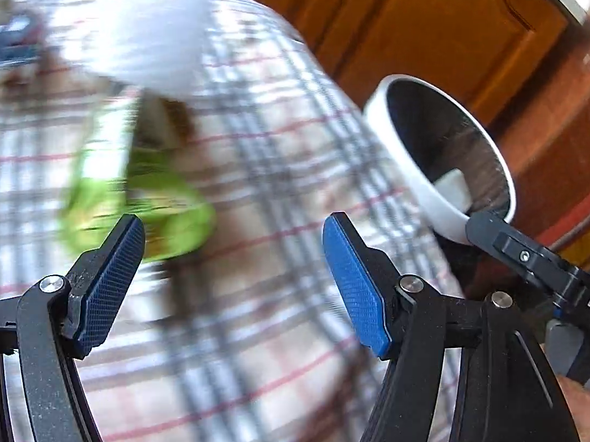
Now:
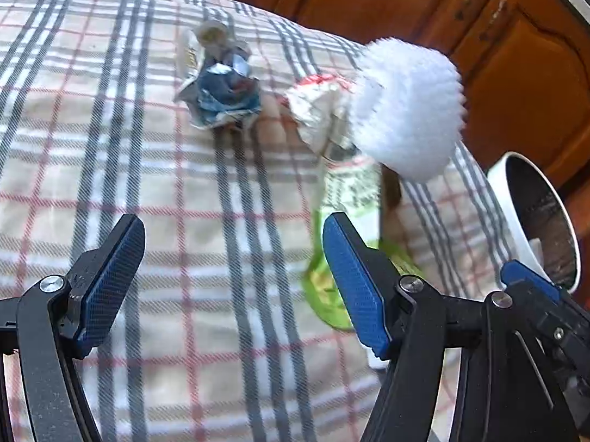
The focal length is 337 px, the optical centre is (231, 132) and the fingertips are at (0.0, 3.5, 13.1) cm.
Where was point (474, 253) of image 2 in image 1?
[331, 187]
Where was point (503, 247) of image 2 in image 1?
[378, 178]
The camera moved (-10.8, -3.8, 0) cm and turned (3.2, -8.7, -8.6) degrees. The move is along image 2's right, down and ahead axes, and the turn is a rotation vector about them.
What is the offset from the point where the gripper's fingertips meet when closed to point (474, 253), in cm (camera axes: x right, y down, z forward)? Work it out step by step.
In image 1: (331, 187)
Lens distortion: too large to triangulate
Estimated depth ≈ 21.4 cm
Right of the camera ≈ 20.5 cm
Down from the camera ≈ 10.2 cm
From the fingertips = (right, down, depth) − fingertips = (20.5, 10.2, 21.4) − (0.0, 3.5, 13.1) = (20.5, 6.7, 8.3) cm
Is that point where the fingertips would close? no
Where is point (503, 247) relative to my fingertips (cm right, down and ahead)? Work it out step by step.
In image 1: (378, 178)
Lens distortion: too large to triangulate
Estimated depth ≈ 21.5 cm
Right of the camera ≈ 24.5 cm
Down from the camera ≈ 10.4 cm
From the fingertips = (right, down, depth) − fingertips = (24.5, 10.4, 21.5) − (0.0, 3.5, 13.1) = (24.5, 6.9, 8.4) cm
Is that point where the fingertips would close? no
